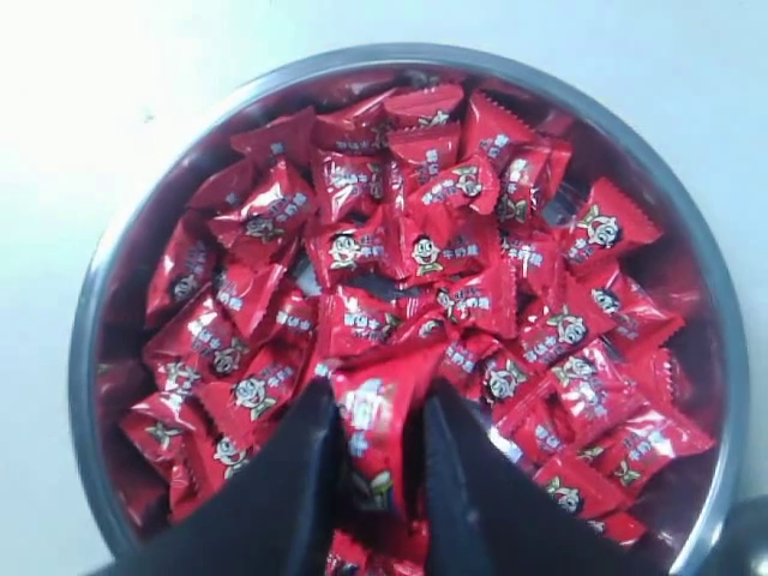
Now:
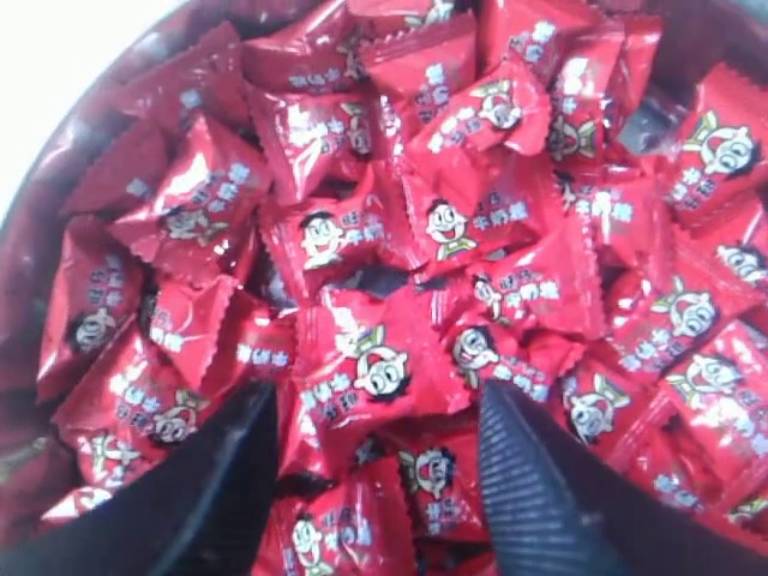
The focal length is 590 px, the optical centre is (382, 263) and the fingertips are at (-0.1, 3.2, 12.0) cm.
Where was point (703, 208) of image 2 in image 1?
[585, 264]
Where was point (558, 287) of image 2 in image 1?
[490, 302]
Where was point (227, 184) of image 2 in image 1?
[291, 205]
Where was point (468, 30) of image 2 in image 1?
[455, 132]
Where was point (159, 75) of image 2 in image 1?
[265, 131]
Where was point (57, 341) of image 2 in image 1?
[161, 291]
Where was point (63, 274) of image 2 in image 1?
[172, 247]
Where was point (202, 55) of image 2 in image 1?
[293, 123]
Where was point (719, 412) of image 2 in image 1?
[579, 390]
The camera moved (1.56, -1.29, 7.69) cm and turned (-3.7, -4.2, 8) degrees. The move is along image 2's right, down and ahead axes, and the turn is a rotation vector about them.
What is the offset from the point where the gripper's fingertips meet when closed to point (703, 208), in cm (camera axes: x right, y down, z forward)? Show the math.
Same point in image 1: (585, 264)
Lens distortion: small
Corrected for the turn = (585, 264) rotated by (3.7, 4.2, -8) degrees = (631, 193)
Disparity in x = 631 - 703 = -72 px
Pixels from centre = 631 - 382 = 249 px
Depth = (focal length × move right - pixels from centre × move ahead) / disparity = (590 × 1.56 - 249 × 7.69) / (-72) = (920.4 - 1914.81) / (-72) = -994.41 / (-72) = 13.8 cm
Right of the camera = (x - centre x) × depth / focal length = (703 - 382) × 13.8 / 590 = 7.5 cm
Down from the camera = (y - centre y) × depth / focal length = (208 - 263) × 13.8 / 590 = -1.3 cm
From the fingertips = (right, down, depth) - fingertips = (7.5, -1.3, 13.8) - (-0.1, 3.2, 12.0) = (7.6, -4.5, 1.8) cm
Would the fingertips close on that exact spot? no
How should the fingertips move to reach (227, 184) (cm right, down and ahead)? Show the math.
Same point in image 1: (291, 205)
Lens distortion: small
Corrected for the turn = (291, 205) rotated by (3.7, 4.2, -8) degrees = (324, 177)
Disparity in x = 324 - 227 = 97 px
Pixels from centre = 324 - 382 = -58 px
Depth = (focal length × move right - pixels from centre × move ahead) / disparity = (590 × 1.56 - (-58) × 7.69) / 97 = (920.4 - (-446.02)) / 97 = 1366.42 / 97 = 14.1 cm
Right of the camera = (x - centre x) × depth / focal length = (227 - 382) × 14.1 / 590 = -3.7 cm
Down from the camera = (y - centre y) × depth / focal length = (184 - 263) × 14.1 / 590 = -1.9 cm
From the fingertips = (right, down, depth) - fingertips = (-3.7, -1.9, 14.1) - (-0.1, 3.2, 12.0) = (-3.6, -5.1, 2.1) cm
Would the fingertips close on that exact spot? no
